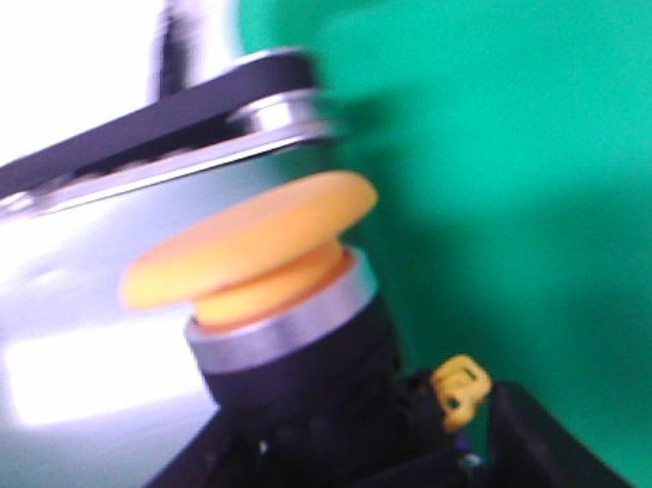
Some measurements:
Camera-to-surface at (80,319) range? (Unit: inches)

7.4 inches

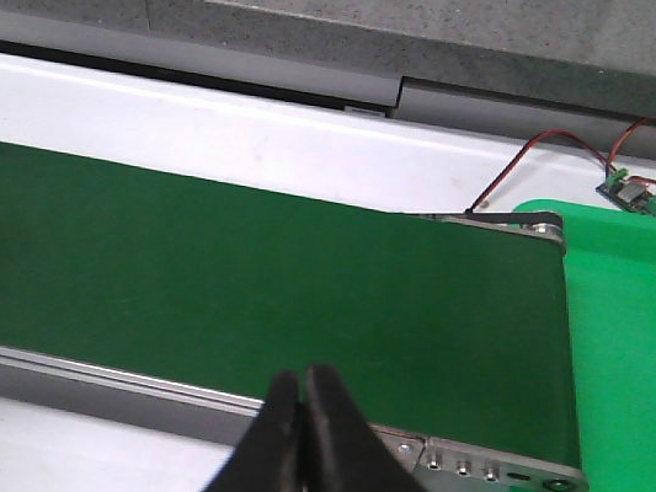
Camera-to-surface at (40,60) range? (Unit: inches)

22.8 inches

